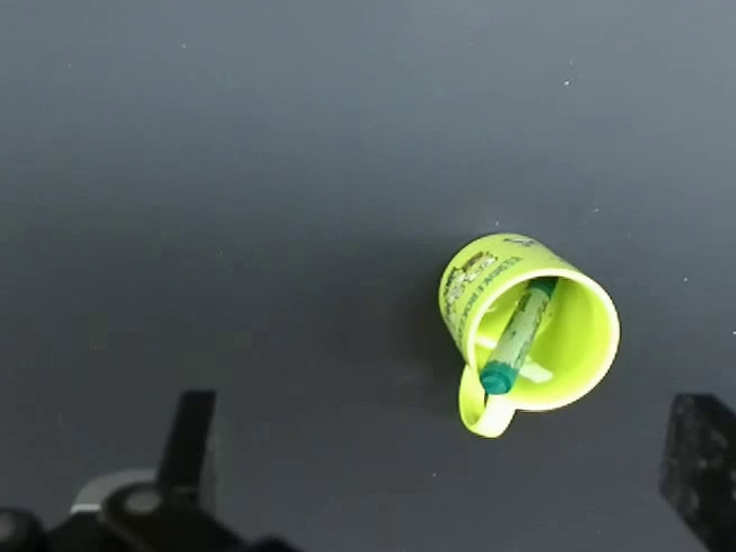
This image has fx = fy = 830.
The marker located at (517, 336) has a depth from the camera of 491 mm.
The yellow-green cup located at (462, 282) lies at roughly 520 mm from the camera.
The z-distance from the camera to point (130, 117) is 514 mm.
